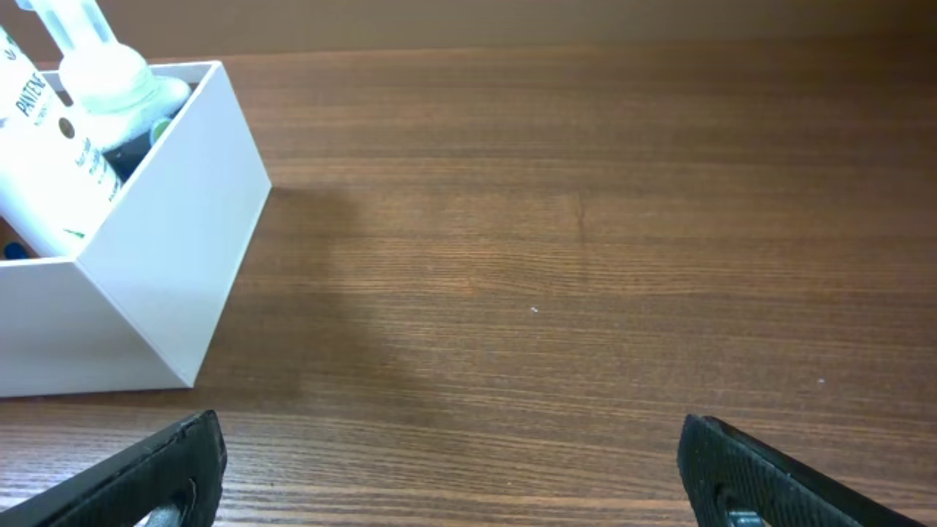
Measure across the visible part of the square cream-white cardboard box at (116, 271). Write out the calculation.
Physical size ≈ 21.4 cm
Opposite edges: (69, 391), (199, 63)
Apparent size = √((199 - 69)² + (391 - 63)²) = 353 px
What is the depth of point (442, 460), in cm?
22.8
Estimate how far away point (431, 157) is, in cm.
40.6
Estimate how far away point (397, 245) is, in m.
0.33
